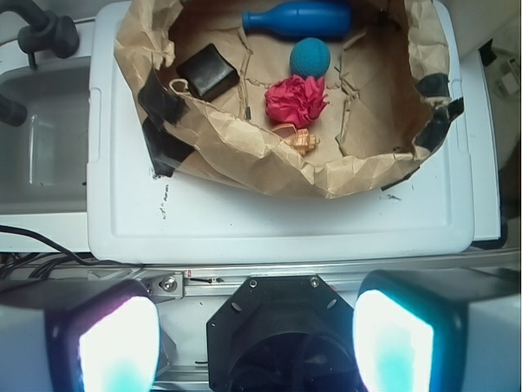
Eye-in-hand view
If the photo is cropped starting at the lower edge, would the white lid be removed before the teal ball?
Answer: yes
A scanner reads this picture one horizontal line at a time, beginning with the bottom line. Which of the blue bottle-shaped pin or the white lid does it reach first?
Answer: the white lid
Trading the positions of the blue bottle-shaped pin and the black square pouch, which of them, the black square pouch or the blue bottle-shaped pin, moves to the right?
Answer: the black square pouch
